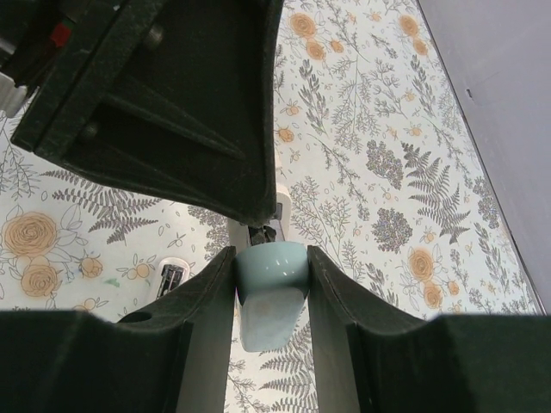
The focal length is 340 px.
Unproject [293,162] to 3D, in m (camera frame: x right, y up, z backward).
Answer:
(0.021, 0.057, -0.402)

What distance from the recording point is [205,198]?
120 mm

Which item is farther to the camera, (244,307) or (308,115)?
(308,115)

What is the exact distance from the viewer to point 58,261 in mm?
293

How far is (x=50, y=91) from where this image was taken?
0.074 m

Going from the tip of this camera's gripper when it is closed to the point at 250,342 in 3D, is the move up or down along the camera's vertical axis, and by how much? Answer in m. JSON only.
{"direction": "down", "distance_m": 0.040}

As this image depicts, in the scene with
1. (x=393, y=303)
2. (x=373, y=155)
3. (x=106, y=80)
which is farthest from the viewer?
(x=373, y=155)

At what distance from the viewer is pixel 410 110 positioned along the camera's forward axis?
495mm

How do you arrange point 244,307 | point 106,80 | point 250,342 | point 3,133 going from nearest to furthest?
point 106,80 < point 244,307 < point 250,342 < point 3,133

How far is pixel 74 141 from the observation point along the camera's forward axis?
0.083 metres

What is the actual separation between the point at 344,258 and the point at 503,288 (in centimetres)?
25.9

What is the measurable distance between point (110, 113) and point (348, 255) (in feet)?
1.115

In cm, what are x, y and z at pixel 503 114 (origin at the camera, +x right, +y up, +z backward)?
(34.9, 14.8, -51.3)

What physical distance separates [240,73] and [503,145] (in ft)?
1.856

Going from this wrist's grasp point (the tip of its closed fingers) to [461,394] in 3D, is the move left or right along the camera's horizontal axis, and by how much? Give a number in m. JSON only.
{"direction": "right", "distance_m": 0.019}

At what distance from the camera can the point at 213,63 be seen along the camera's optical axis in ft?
0.302

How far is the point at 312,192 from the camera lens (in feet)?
1.318

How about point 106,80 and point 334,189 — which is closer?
point 106,80

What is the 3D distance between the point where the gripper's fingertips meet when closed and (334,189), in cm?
27.7

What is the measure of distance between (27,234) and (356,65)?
1.454ft

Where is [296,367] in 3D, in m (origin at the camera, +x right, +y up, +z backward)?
(0.021, -0.160, -0.343)

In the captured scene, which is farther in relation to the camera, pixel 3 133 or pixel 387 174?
pixel 387 174

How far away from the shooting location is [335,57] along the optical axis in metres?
0.469

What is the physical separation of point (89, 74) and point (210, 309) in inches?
2.38

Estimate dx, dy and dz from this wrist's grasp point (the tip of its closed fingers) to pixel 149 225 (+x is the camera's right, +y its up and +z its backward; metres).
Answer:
(-0.121, 0.004, -0.178)

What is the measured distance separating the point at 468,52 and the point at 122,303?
610mm

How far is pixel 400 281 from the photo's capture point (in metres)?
0.414
